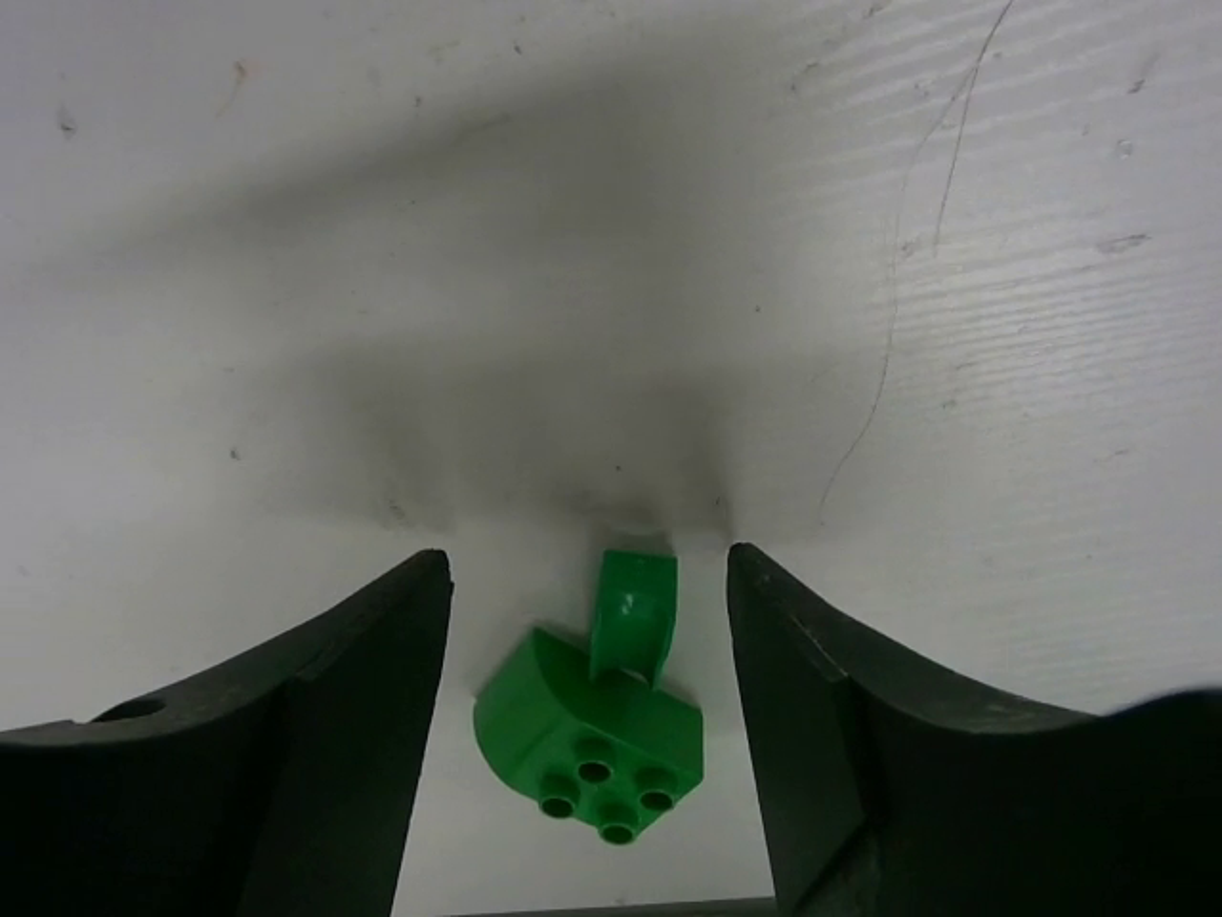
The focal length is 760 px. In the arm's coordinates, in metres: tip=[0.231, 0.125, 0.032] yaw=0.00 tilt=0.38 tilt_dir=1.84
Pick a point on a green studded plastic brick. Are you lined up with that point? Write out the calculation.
Green studded plastic brick: pixel (608, 749)
Going straight down, the gripper lands at: (594, 535)
Offset right in the image ≈ 0.004 m
Offset up in the image ≈ -0.044 m
Image right, in the arm's axes = (cos(yaw), sin(yaw)) = (cos(0.00), sin(0.00)) = (1.000, 0.000)
Image up, in the arm's axes = (-sin(yaw), cos(yaw)) = (0.000, 1.000)
Move = offset right · image right + offset up · image up = 0.004 · (1.000, 0.000) + (-0.044) · (0.000, 1.000) = (0.004, -0.044) m
Target = tip + move = (0.231, 0.125) + (0.004, -0.044) = (0.235, 0.081) m
Length of the move = √(0.004² + (-0.044)²) = 0.044 m
Lined up (within 0.02 m)? 0.044 ≥ 0.02, so no
